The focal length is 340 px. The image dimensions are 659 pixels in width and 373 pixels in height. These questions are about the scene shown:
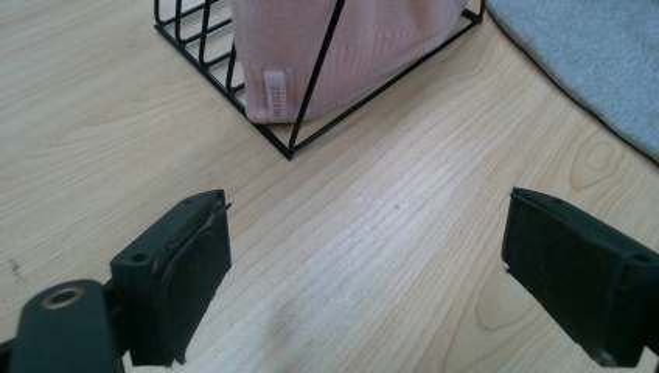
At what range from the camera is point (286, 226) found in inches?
6.92

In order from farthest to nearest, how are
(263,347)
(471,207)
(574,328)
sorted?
1. (471,207)
2. (263,347)
3. (574,328)

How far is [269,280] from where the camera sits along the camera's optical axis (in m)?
0.16

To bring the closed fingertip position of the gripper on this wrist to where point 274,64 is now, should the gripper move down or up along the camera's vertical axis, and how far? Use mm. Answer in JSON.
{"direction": "up", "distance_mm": 67}

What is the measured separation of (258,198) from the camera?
0.18 meters

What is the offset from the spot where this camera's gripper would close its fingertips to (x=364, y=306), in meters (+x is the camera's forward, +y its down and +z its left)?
(0.043, 0.048, -0.006)

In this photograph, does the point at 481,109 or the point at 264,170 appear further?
the point at 481,109

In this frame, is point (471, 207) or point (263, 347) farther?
point (471, 207)

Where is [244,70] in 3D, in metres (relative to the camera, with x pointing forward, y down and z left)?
(0.175, -0.060, 0.044)

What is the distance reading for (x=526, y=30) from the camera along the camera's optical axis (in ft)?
0.80

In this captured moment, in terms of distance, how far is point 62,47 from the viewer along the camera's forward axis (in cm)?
24.1

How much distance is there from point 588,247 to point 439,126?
5.84 inches

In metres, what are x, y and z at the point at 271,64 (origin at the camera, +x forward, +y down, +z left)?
(0.165, -0.060, 0.029)

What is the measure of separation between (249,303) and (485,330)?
10.8cm

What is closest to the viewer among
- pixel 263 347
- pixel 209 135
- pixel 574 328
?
pixel 574 328

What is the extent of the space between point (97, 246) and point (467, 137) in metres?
0.21

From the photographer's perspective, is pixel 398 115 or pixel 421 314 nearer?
pixel 421 314

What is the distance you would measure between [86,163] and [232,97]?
9.2 cm

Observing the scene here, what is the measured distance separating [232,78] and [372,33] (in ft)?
0.33

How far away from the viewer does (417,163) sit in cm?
19.5

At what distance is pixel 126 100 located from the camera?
8.52 inches

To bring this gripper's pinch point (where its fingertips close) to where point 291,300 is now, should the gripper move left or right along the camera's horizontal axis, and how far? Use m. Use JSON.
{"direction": "left", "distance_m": 0.028}

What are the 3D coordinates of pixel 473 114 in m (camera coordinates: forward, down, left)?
(0.214, -0.046, -0.091)

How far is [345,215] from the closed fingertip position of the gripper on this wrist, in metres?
0.07

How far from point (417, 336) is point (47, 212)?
19.9cm

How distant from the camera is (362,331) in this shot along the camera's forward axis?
0.494 feet

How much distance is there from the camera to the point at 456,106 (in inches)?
8.56
